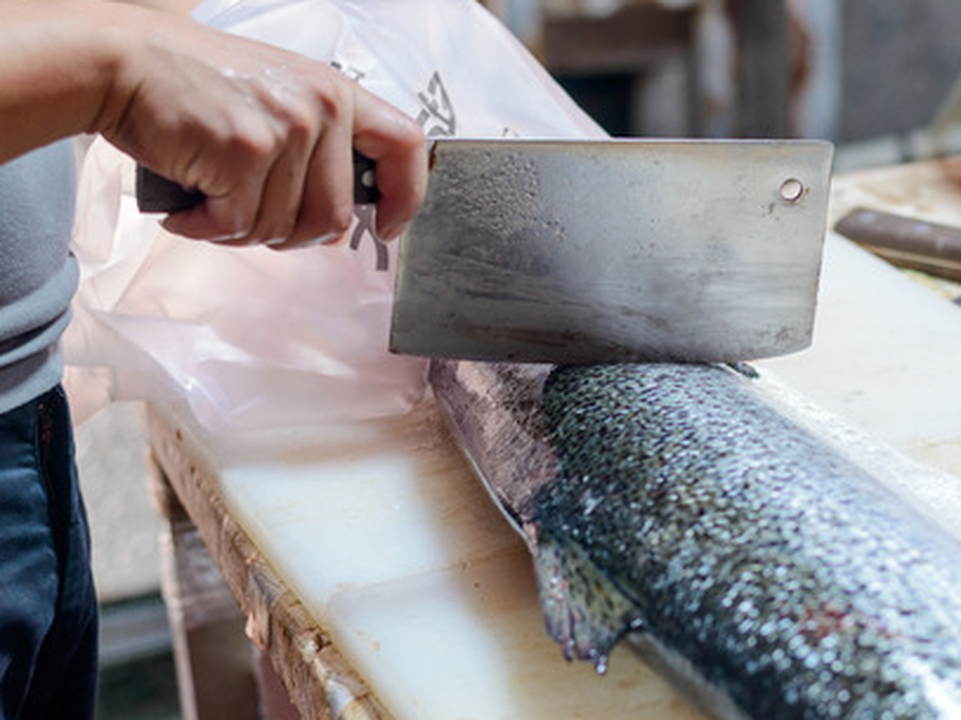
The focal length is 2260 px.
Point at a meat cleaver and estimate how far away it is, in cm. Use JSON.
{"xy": [605, 249], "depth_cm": 103.5}
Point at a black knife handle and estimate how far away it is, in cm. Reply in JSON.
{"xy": [190, 197], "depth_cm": 92.1}
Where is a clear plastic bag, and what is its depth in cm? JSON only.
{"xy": [291, 296], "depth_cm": 117.7}
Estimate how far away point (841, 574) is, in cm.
87.2
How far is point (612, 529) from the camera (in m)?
0.938
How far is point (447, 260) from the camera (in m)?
1.033
